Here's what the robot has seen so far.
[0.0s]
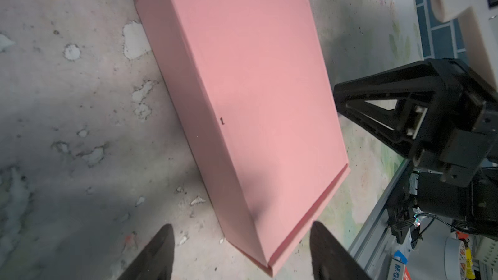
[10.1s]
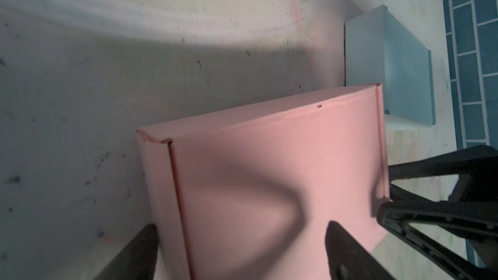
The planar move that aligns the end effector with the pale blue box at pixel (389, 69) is 15 centimeters to the right and 3 centimeters up.
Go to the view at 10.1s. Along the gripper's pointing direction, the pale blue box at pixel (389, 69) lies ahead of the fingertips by 14 centimeters.
